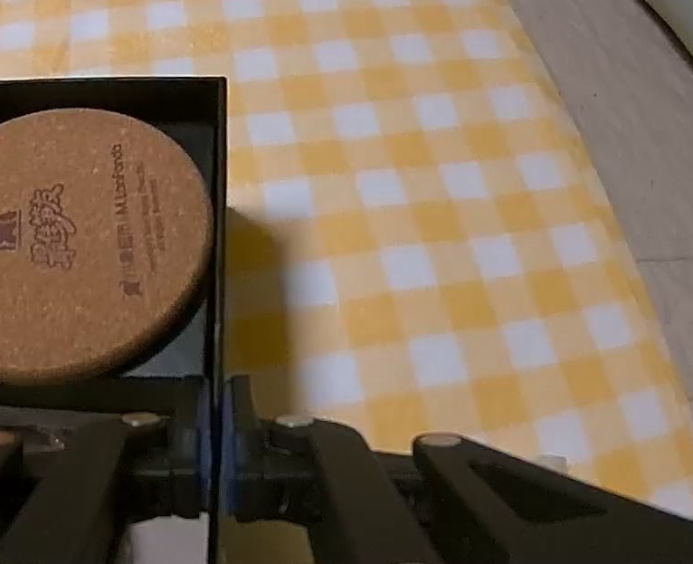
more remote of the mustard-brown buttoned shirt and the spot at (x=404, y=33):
Not in the image
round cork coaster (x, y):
(x=58, y=245)
